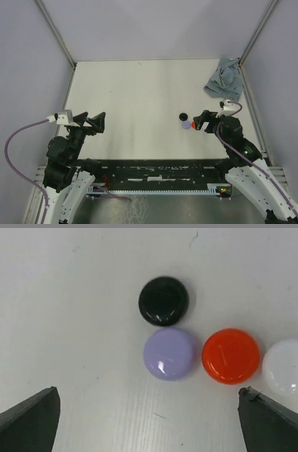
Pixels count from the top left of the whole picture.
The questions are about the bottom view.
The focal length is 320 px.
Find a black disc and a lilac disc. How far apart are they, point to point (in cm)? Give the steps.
Black disc: at (163, 300), depth ≈ 30.0 cm
Lilac disc: at (169, 355), depth ≈ 29.8 cm
Offset in the image plane ≈ 5.2 cm
Depth offset = 30.0 - 29.8 = 0.2 cm
Distance = √(offset in the image plane² + depth offset²) = √(5.2² + 0.2²) = 5.2 cm
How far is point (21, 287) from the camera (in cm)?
37.9
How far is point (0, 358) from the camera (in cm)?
37.2
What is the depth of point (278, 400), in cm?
26.9
